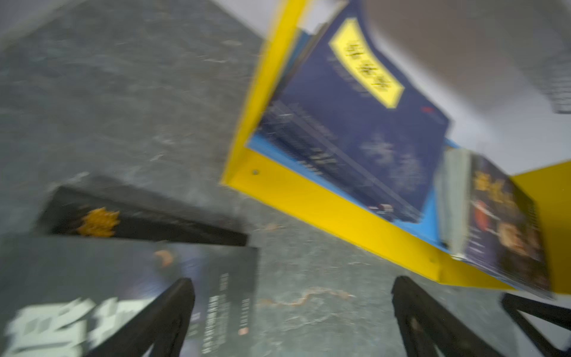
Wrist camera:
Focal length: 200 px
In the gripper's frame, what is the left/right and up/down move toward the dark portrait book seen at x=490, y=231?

Move the gripper 27.9 cm to the right and 9.9 cm down.

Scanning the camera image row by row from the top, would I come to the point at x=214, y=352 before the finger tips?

No.

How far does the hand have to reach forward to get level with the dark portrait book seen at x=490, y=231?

Approx. 14.8 cm.

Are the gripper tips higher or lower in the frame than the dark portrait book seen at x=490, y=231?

In the frame, the gripper tips appear lower than the dark portrait book seen at x=490, y=231.

